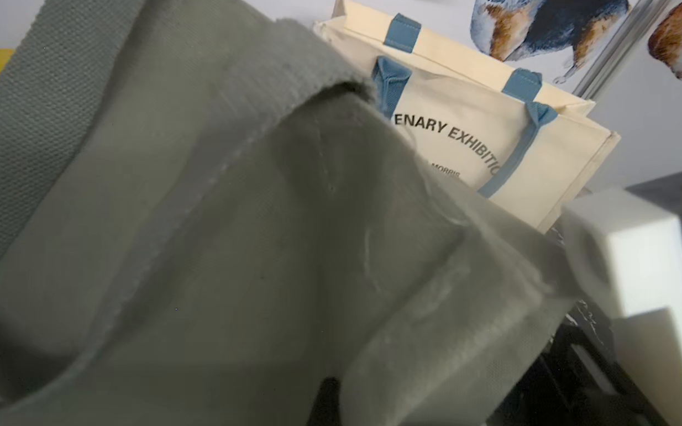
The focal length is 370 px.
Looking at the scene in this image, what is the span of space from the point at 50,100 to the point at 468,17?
59.1 centimetres

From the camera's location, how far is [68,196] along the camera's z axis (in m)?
0.129

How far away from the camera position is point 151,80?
0.410 ft

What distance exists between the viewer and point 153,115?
0.125m

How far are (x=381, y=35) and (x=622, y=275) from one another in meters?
0.407

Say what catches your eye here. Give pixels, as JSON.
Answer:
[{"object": "bag", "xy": [175, 238]}]

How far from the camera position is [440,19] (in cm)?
55.6

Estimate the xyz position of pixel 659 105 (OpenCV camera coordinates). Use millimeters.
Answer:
(568, -181, 635)

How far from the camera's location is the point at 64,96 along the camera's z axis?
0.122 metres

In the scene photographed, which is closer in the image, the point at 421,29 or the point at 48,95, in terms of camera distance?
the point at 48,95

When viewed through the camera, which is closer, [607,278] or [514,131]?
[607,278]

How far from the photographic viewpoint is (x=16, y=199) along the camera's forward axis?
12.7cm

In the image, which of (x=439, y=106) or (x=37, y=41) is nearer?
(x=37, y=41)

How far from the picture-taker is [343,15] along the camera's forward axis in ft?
1.359

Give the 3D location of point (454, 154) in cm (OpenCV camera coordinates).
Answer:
(13.1, -6.4, 42.2)

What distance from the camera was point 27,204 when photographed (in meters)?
0.128

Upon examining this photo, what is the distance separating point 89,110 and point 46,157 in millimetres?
21

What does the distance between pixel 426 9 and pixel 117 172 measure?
53.4cm
